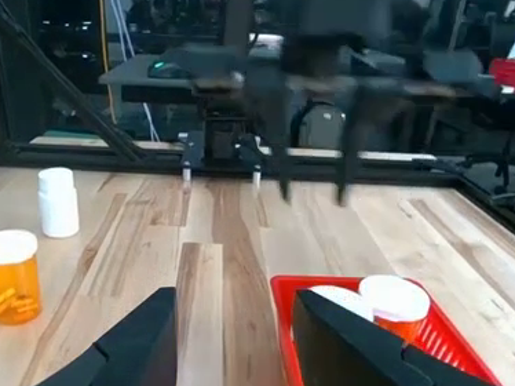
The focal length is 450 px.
Q: Horizontal direction for moving the bottle @ 58,195 to the slotted red basket @ 441,339? (left/right)
A: Right.
Q: Is the bottle @ 58,195 wider than 0.09 metres across? (Y/N)
A: N.
Q: In image coordinates, must the bottle @ 58,195 move up or down to reach the slotted red basket @ 441,339?
A: Down.
